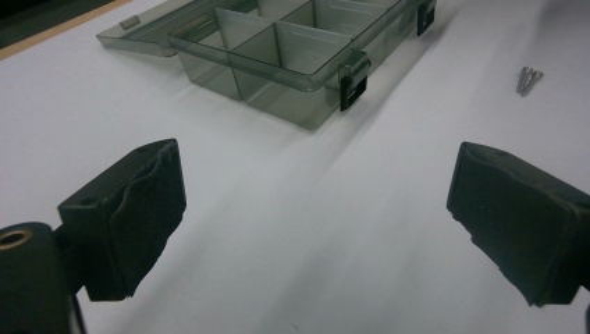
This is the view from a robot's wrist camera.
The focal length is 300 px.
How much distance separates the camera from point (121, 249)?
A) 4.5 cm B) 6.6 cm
B) 6.6 cm
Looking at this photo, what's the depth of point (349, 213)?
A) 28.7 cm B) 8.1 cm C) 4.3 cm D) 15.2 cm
D) 15.2 cm
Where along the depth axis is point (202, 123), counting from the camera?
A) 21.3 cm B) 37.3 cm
A) 21.3 cm
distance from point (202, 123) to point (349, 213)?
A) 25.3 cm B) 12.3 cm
B) 12.3 cm
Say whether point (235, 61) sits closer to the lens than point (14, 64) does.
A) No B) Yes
B) Yes
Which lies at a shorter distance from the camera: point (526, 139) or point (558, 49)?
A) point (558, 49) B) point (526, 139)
B) point (526, 139)
